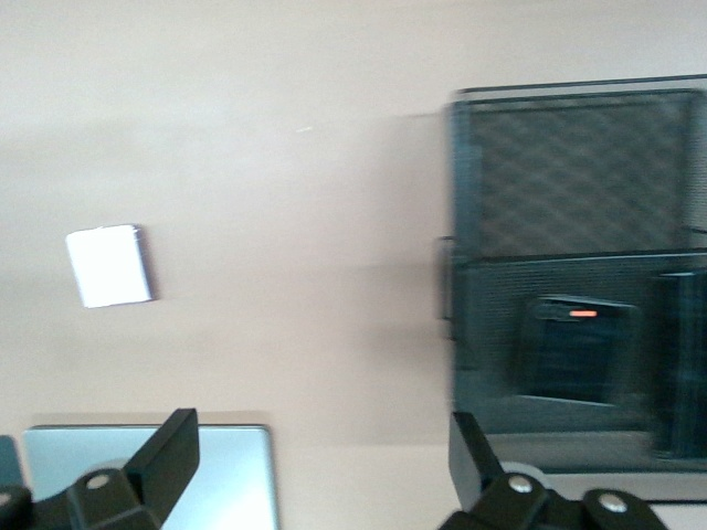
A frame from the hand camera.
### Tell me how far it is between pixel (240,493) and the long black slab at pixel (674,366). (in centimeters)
47.8 centimetres.

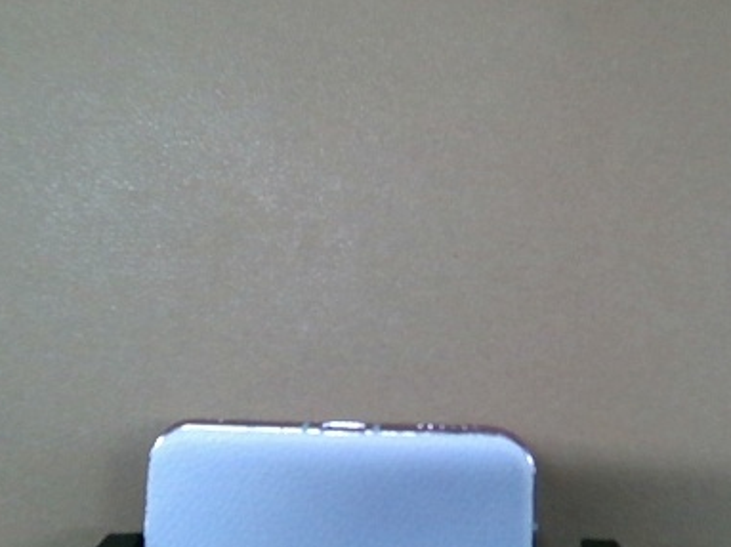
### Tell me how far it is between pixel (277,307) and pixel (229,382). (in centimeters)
1.9 centimetres.

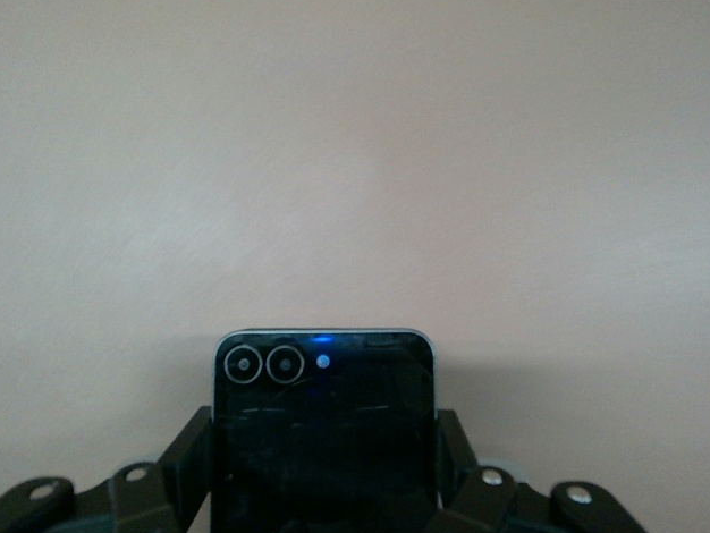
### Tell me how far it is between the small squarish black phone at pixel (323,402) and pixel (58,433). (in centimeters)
11.3 centimetres.

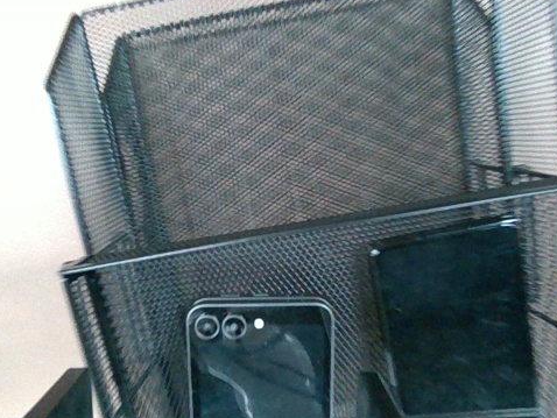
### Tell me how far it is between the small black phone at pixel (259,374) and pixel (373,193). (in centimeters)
17.7 centimetres.

